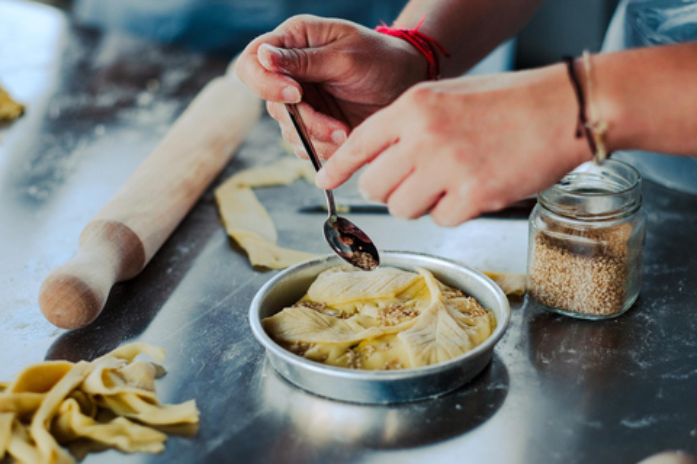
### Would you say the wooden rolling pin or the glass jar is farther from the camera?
The wooden rolling pin

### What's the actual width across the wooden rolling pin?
2.2 inches

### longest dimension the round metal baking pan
6.4 inches

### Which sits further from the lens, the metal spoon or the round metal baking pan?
The metal spoon

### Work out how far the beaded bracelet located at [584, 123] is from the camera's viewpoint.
26.8 inches

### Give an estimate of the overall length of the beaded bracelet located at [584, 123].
2.7 inches

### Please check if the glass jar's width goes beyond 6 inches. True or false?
False

